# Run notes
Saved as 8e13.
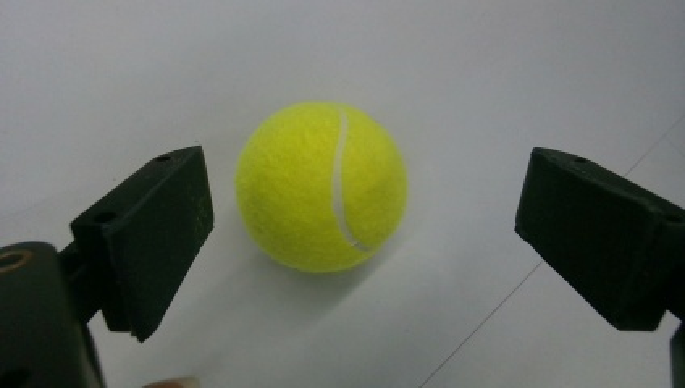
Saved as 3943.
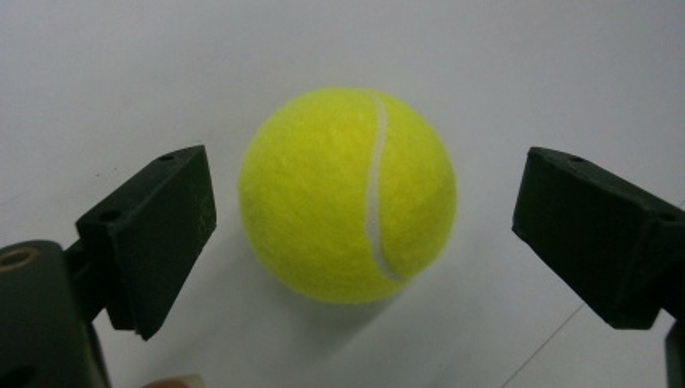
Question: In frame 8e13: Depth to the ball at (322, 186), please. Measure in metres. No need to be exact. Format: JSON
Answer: {"estimate_m": 0.11}

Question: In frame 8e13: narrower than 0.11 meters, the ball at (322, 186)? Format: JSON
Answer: {"estimate": true}

